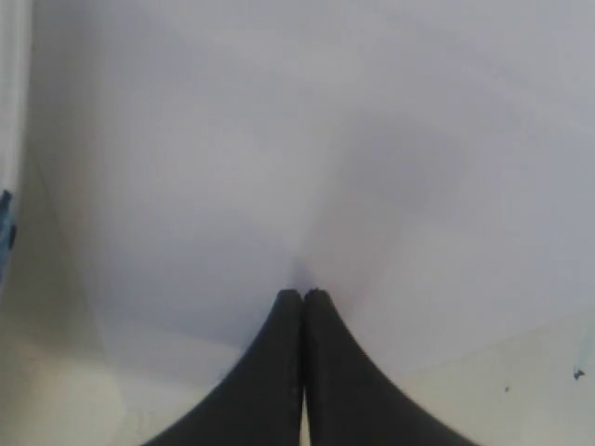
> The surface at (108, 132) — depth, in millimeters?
116
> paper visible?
Yes.
